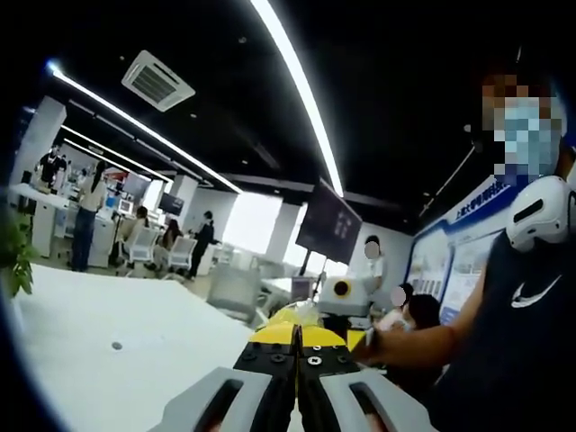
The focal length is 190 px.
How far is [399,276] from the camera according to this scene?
12.826 feet

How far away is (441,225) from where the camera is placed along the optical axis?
8.264 feet

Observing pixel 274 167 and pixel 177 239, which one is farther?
pixel 274 167

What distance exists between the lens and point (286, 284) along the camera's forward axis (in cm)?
258.7

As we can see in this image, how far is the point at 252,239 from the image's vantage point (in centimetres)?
533.7

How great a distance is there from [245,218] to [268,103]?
12.782ft

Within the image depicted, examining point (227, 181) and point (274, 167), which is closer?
point (274, 167)

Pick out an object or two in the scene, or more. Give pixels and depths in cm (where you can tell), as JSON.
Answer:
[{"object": "dark monitor", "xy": [328, 220], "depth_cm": 101.2}, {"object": "yellow bag", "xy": [301, 313]}]

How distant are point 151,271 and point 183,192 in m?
3.59

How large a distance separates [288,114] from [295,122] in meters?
0.18

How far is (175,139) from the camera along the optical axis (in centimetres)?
319.9

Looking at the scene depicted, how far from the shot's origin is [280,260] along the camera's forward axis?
197.44 inches

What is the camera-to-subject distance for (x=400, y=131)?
1.80 metres

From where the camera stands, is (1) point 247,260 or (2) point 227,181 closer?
(1) point 247,260

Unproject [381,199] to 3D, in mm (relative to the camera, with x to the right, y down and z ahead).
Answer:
(1697, -748, 3603)

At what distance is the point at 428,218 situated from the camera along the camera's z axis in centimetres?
319.6

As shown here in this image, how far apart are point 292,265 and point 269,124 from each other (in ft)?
10.67

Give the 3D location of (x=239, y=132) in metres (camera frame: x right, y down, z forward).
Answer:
(-1.005, -1.768, 2.813)
